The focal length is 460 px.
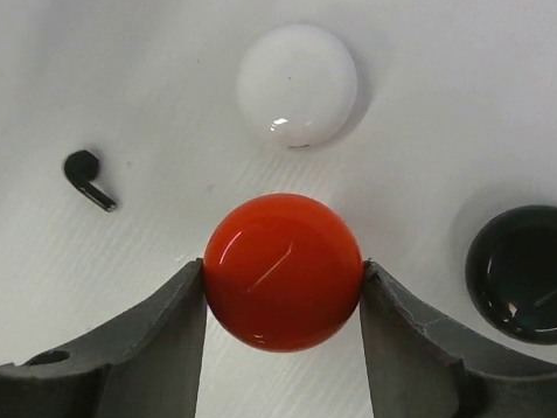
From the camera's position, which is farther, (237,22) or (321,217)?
(237,22)

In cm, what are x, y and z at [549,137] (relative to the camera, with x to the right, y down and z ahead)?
(10.3, -2.7, 16.9)

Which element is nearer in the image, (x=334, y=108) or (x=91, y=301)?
(x=334, y=108)

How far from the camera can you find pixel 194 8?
21.1 centimetres

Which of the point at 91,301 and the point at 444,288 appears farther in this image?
the point at 91,301

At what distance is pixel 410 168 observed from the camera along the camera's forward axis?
0.182 m

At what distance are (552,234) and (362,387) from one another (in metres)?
0.093

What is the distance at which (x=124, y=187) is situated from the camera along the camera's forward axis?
21.6 centimetres

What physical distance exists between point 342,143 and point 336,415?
0.369 feet

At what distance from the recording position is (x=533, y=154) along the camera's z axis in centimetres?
17.0

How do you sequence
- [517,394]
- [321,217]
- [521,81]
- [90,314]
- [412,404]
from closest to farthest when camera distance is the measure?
[517,394], [412,404], [321,217], [521,81], [90,314]

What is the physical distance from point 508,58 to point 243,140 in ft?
0.367

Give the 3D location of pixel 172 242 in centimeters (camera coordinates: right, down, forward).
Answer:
(-4.8, 1.5, 20.8)

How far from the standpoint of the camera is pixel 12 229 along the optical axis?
0.232 meters

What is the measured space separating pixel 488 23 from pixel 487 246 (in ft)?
0.291

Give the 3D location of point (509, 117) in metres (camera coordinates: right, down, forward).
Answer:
(0.089, -0.035, 0.173)

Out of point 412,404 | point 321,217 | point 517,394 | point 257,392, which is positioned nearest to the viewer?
point 517,394

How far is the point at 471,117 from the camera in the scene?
0.177 meters

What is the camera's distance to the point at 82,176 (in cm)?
21.3

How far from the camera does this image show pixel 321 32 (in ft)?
0.593

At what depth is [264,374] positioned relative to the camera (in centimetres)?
19.4

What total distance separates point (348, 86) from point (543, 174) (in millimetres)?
81

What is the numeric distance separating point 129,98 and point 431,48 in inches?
5.41
